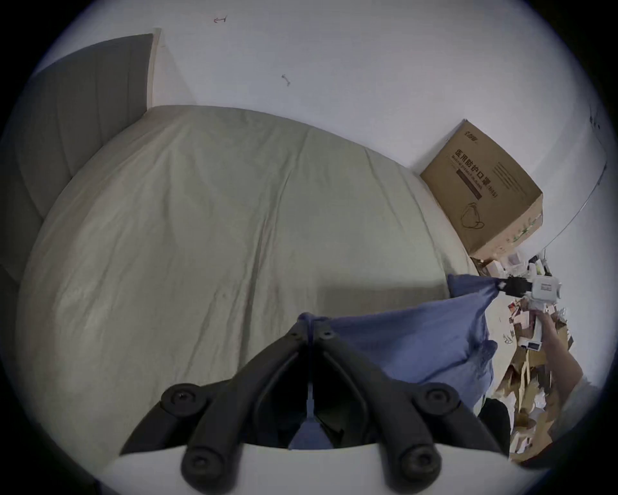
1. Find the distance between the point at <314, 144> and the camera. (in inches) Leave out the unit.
22.5
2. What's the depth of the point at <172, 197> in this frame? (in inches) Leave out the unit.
10.2
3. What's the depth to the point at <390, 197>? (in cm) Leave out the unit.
55.5
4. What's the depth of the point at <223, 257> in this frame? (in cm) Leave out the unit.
24.4
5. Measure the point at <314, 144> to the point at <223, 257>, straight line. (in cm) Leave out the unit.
51.6
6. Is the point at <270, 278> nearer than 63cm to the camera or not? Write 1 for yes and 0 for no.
1
